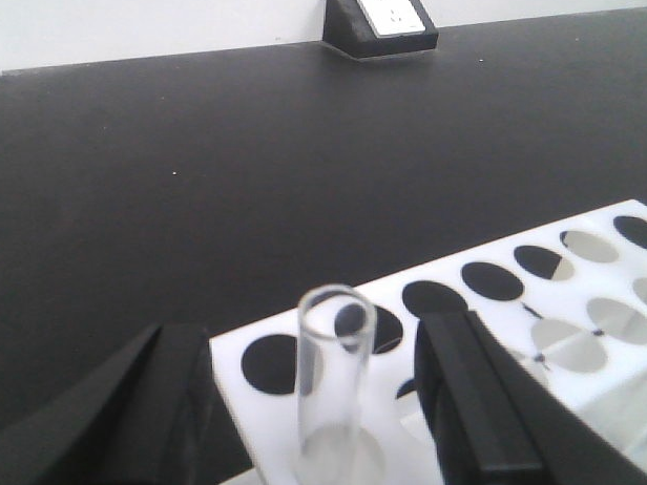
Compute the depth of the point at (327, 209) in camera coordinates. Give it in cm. 39.9
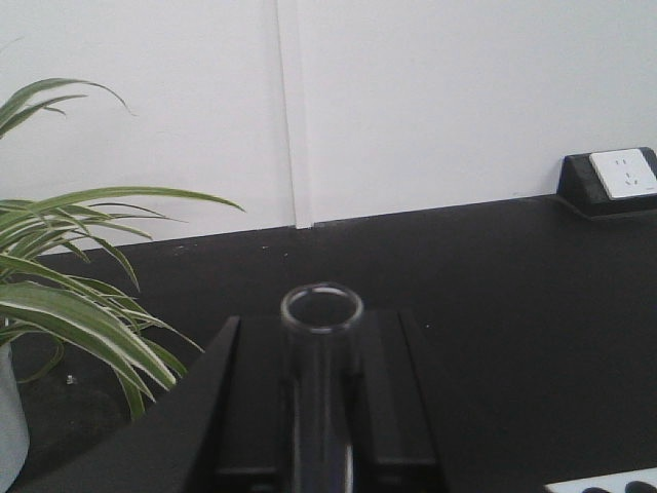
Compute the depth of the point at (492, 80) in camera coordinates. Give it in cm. 75.1
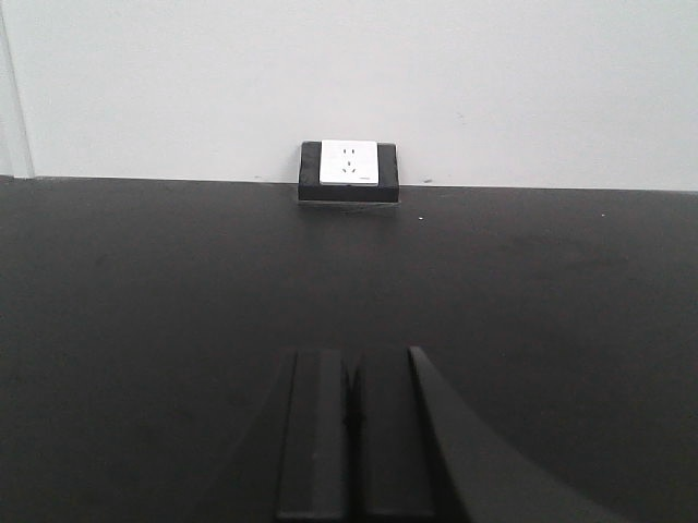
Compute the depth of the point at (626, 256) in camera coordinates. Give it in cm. 63.2
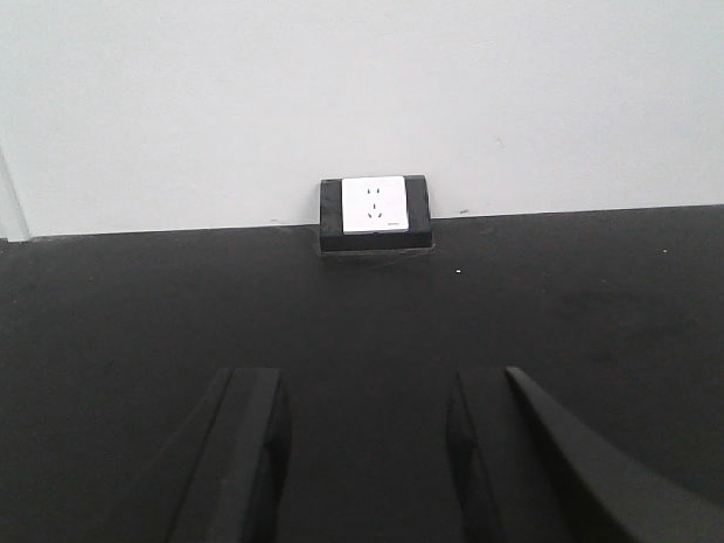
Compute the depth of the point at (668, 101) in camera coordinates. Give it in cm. 74.8
